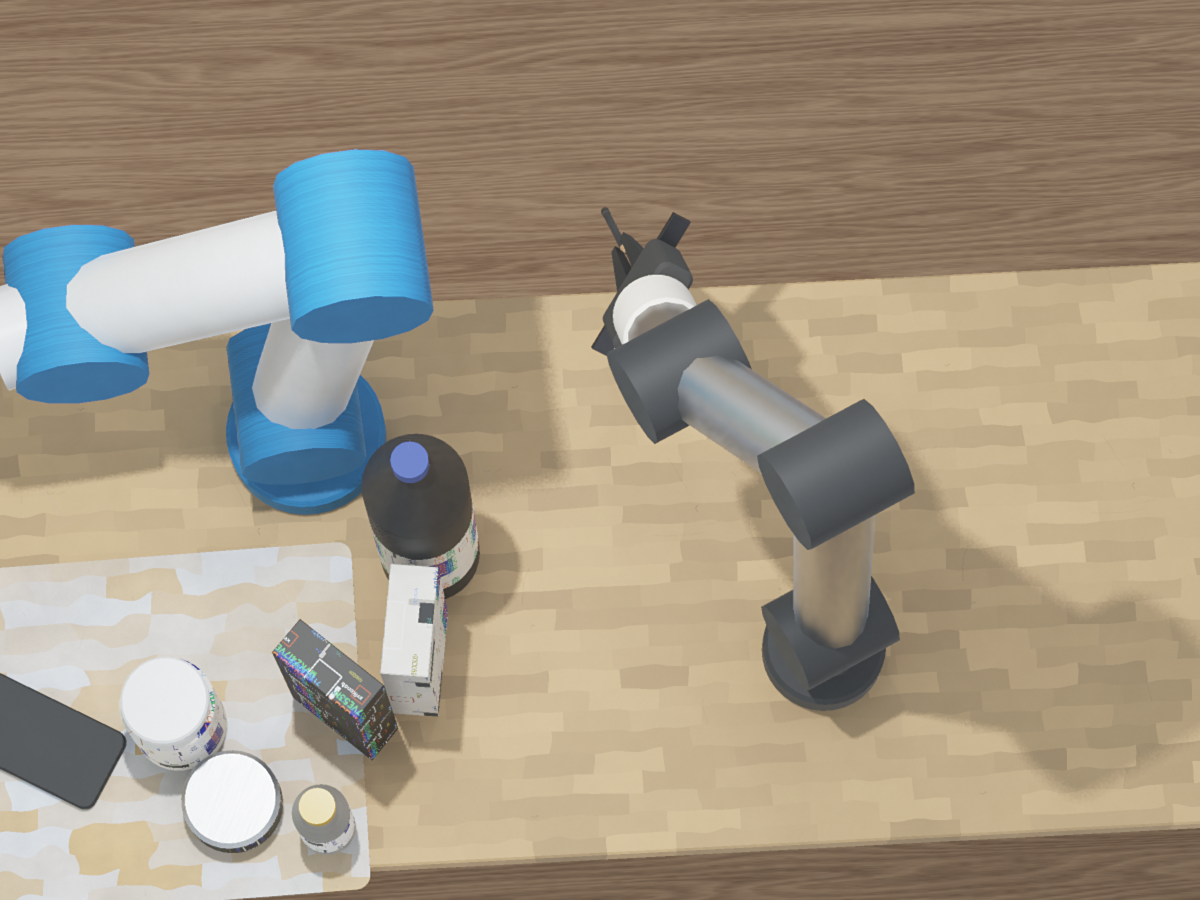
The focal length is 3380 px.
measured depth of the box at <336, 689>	9 ft
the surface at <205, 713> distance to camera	9 ft
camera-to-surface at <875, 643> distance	9 ft
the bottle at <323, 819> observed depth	9 ft
